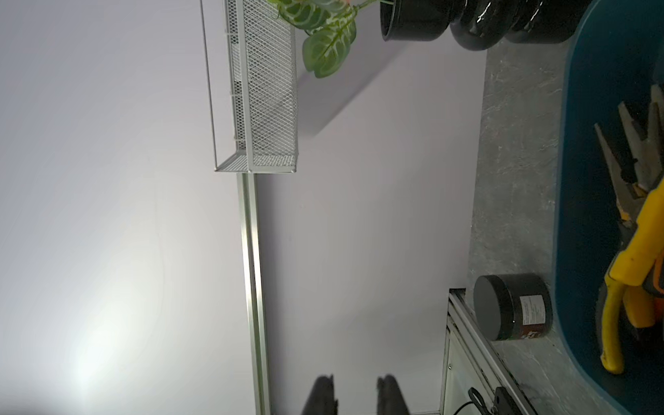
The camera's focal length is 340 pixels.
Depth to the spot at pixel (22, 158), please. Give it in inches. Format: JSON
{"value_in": 24.2}
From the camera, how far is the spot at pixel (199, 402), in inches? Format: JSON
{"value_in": 29.0}
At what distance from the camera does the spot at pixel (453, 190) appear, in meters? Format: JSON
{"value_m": 0.617}
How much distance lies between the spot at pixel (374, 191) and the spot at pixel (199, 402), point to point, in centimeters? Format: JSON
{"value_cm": 55.2}
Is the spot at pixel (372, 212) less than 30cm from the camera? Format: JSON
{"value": false}
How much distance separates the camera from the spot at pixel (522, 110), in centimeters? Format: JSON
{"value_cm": 39.5}
